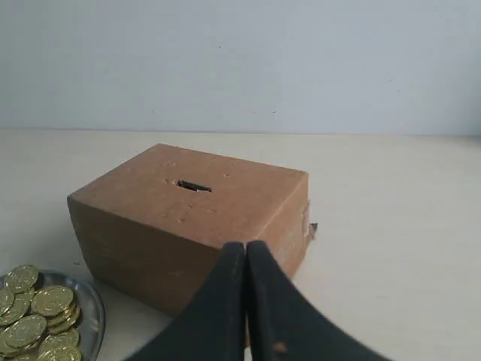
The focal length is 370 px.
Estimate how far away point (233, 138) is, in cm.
69.6
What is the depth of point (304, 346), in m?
0.064
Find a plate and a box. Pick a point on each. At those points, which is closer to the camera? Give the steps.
Plate: at (96, 320), depth ~ 35.6 cm
Box: at (151, 226), depth ~ 30.1 cm
Comparison: 30.1 < 35.6
Closer: box
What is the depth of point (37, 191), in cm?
57.4
